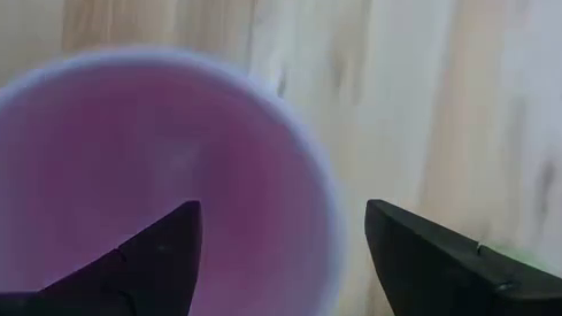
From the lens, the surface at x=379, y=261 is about 3.9 in away.
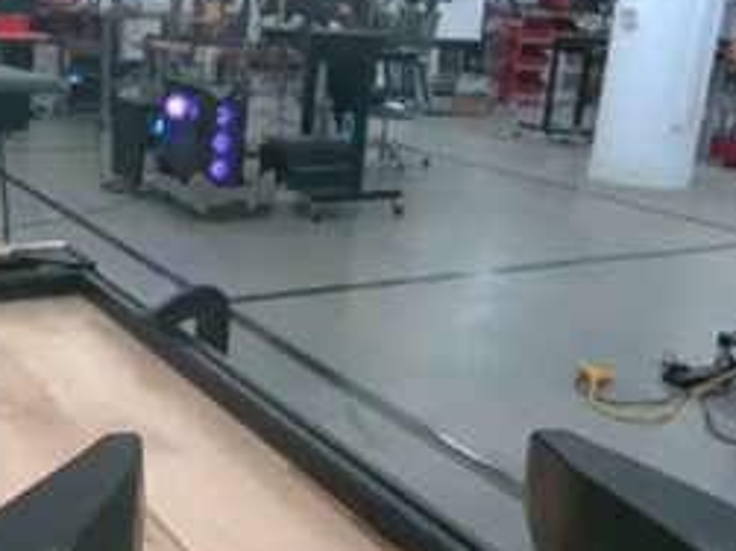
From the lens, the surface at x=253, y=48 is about 203.4 in away.
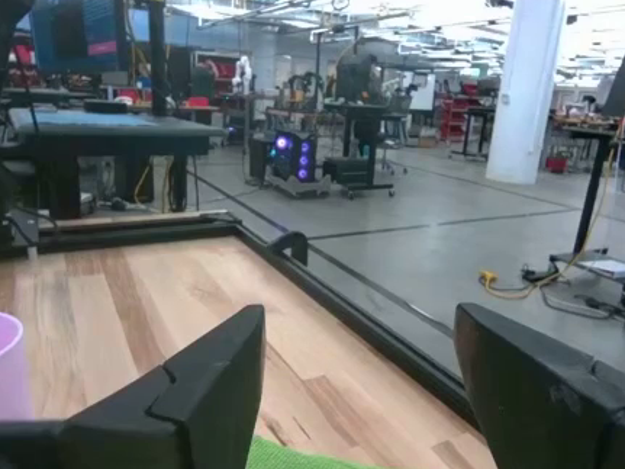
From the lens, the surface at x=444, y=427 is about 14.8 in away.
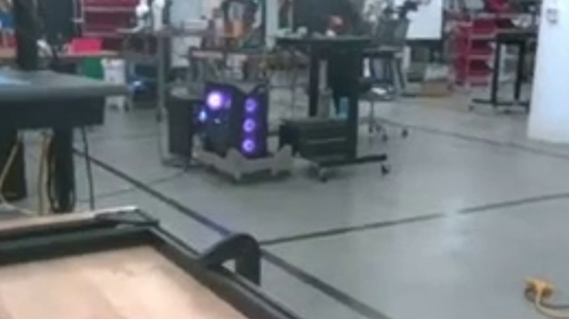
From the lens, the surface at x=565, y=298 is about 117.3 in away.
